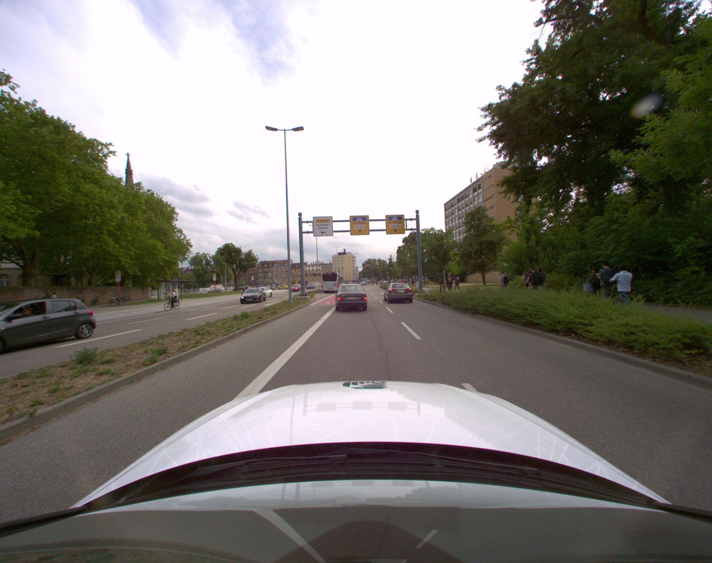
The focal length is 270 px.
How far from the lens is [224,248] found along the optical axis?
190 feet

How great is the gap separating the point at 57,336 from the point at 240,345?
708 centimetres

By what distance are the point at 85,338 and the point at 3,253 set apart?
96.3ft

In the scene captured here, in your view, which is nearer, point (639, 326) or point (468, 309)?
point (639, 326)

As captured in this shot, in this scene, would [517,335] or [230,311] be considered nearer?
[517,335]

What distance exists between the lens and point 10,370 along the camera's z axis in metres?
5.35

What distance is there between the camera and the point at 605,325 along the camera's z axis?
548 centimetres

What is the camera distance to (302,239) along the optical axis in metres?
23.7

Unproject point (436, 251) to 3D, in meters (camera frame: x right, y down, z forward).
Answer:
(4.74, -1.79, 16.82)

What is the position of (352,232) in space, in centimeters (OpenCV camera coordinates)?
(-80, -420, 2398)

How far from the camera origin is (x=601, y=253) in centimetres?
1132

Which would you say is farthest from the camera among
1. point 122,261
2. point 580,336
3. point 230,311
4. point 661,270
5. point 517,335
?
point 122,261

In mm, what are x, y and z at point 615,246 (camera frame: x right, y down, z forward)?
(11023, -1427, 11526)

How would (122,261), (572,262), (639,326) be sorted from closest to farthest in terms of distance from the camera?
(639,326)
(572,262)
(122,261)

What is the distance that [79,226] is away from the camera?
2370 cm

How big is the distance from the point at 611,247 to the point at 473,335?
8741mm

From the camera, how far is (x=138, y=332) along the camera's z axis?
9876 mm

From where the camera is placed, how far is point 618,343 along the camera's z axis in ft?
17.1

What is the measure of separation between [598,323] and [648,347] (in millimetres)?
782

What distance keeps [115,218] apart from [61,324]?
1654 centimetres

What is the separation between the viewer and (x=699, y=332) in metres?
4.35

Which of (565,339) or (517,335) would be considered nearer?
(565,339)

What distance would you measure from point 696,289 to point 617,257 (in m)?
3.37
